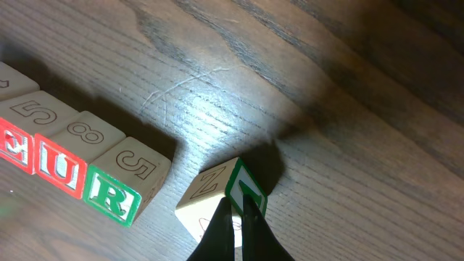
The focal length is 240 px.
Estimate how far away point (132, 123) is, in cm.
13.2
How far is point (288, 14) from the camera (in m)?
0.09
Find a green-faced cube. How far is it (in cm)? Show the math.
Location: (127, 172)
Edge pixels: (102, 212), (145, 145)
Span in the image = sqrt((145 - 102)^2 + (212 - 145)^2) = 80 px
Real span: about 4.2 cm
Depth = focal length * real span / span in the image = 240 * 4.2 / 80 = 12.6 cm
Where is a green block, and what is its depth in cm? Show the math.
Location: (114, 199)
Edge pixels: (86, 181), (135, 212)
Span in the image = sqrt((135 - 86)^2 + (212 - 181)^2) = 58 px
Real span: about 3.0 cm
Depth = focal length * real span / span in the image = 240 * 3.0 / 58 = 12.4 cm
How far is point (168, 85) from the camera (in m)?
0.12
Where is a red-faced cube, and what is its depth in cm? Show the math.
Location: (67, 151)
Edge pixels: (48, 180), (95, 116)
Span in the image = sqrt((95 - 48)^2 + (180 - 116)^2) = 79 px
Real span: about 4.1 cm
Depth = focal length * real span / span in the image = 240 * 4.1 / 79 = 12.5 cm
